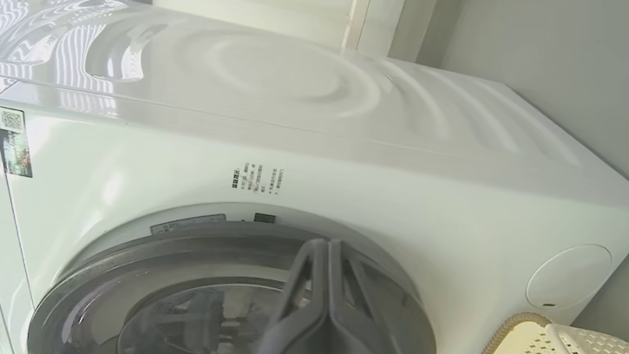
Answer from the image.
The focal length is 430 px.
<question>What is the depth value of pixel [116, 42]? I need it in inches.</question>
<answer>21.4 inches</answer>
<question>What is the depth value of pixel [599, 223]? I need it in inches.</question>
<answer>18.9 inches</answer>
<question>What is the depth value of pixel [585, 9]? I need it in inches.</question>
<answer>27.5 inches</answer>
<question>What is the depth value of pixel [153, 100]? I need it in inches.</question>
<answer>16.5 inches</answer>
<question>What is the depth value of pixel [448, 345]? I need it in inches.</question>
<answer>22.0 inches</answer>
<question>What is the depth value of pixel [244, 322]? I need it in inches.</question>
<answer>20.5 inches</answer>
